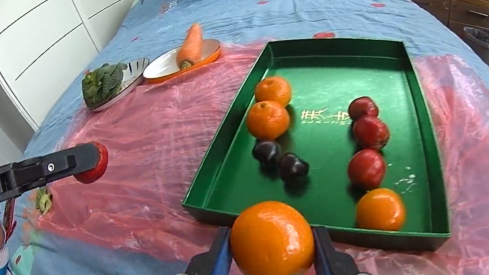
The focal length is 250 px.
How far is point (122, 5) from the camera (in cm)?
133.2
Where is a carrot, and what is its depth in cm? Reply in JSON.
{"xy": [189, 53], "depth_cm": 40.4}
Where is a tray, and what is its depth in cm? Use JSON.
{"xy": [328, 73], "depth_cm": 32.0}
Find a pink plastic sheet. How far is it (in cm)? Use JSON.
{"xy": [124, 199], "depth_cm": 25.3}
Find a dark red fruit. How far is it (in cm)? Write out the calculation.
Position in the image: (365, 170)
Opposite edges: (359, 187), (374, 149)
Span in pixels = √((374 − 359)² + (187 − 149)²) = 41 px
Physical span ≈ 3.4 cm
Distance = focal length × physical span ÷ span in pixels = 250 × 3.4 ÷ 41 = 20.7 cm
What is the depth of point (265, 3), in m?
0.646
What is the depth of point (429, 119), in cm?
19.6
